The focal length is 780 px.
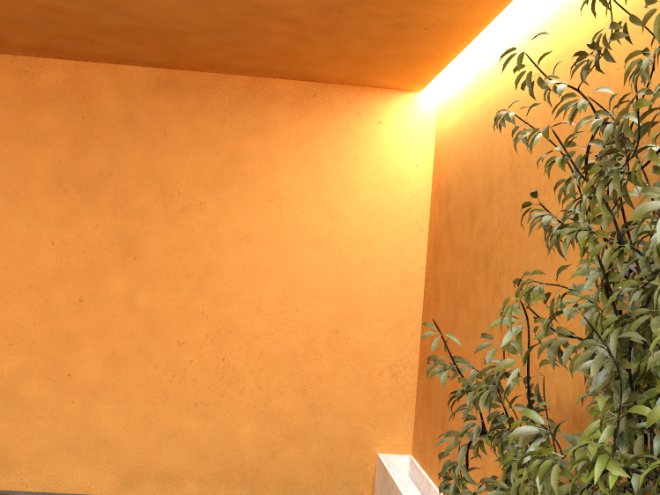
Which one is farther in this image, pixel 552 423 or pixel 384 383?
pixel 384 383

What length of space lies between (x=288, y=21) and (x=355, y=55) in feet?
2.26

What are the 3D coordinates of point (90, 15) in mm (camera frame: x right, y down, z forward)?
(-1322, -1280, 4312)

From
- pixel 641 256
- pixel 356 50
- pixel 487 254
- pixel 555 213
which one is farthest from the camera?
pixel 356 50

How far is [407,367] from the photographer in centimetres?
559

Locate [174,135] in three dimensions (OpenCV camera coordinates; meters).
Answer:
(-1.09, -0.78, 5.45)

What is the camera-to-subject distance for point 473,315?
431 centimetres

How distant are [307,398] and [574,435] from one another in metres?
3.40

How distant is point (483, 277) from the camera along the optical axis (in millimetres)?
4188

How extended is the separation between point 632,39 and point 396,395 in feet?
11.2

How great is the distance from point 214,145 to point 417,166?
4.74 ft

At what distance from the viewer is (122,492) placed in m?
5.39

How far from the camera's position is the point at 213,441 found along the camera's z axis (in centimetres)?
545

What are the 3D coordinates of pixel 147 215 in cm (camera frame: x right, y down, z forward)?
(-127, -22, 543)

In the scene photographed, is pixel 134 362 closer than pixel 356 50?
No

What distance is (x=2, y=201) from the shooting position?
533 cm

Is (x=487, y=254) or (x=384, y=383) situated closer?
(x=487, y=254)

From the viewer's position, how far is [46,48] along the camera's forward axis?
16.7 feet

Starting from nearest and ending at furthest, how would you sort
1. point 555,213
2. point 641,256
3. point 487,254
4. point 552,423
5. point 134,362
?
point 641,256 → point 552,423 → point 555,213 → point 487,254 → point 134,362

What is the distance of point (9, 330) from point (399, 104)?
316 centimetres

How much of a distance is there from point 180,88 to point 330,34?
4.97 feet

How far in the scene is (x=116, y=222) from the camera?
17.7ft

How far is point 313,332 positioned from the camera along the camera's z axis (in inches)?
218
